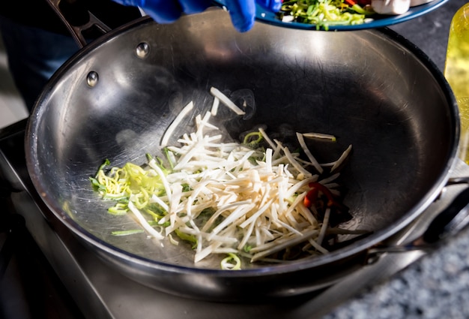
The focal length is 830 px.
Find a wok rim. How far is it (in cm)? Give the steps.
Location: (246, 272)
Opposite edges: (28, 170), (450, 173)
Span in the image = sqrt((450 - 28)**2 + (173 - 170)**2) = 422 px
Actual span ~ 33.0 cm
Distance = focal length * actual span / span in the image = 830 * 33.0 / 422 = 64.9 cm
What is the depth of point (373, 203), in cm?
75.8
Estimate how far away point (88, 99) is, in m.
0.831
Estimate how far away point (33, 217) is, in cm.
78.8
